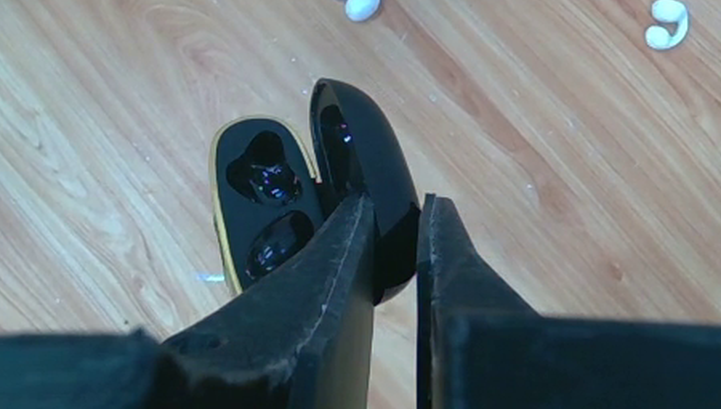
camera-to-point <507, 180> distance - 36.0 cm.
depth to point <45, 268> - 36.8 cm.
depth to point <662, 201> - 35.7 cm.
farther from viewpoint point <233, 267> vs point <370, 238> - Point <233, 267>.
